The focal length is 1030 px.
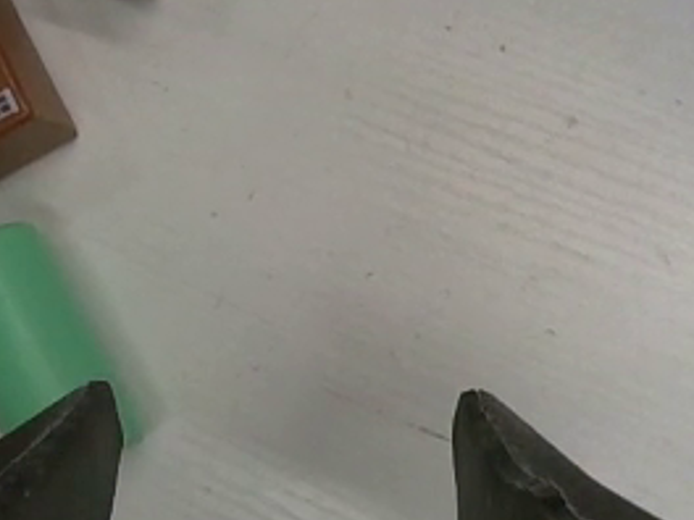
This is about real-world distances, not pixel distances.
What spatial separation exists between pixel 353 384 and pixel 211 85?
0.082m

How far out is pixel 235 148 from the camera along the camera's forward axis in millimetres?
255

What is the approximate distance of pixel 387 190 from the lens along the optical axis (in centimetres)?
25.0

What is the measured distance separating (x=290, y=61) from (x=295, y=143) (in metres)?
0.020

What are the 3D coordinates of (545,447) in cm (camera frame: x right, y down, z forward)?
(2.3, 2.2, 12.1)

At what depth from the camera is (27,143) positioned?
244mm

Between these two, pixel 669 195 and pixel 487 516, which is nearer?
pixel 487 516

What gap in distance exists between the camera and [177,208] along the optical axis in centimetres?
25.6

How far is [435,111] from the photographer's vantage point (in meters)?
0.249

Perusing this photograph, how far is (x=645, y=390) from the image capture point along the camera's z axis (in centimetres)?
24.1

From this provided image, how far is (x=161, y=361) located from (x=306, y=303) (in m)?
0.039

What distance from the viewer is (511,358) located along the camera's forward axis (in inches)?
9.65

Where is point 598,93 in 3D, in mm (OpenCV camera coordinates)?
(59, -39, 245)

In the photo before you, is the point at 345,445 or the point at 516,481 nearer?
the point at 516,481

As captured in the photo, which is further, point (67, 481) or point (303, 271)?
point (303, 271)

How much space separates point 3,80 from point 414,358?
0.375 ft

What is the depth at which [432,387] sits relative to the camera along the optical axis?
0.247 meters

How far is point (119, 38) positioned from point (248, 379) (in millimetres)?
91

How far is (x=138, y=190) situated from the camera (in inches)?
10.13

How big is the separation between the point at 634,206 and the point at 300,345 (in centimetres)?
8.6

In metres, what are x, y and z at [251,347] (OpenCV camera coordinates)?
(-0.024, 0.022, 0.252)
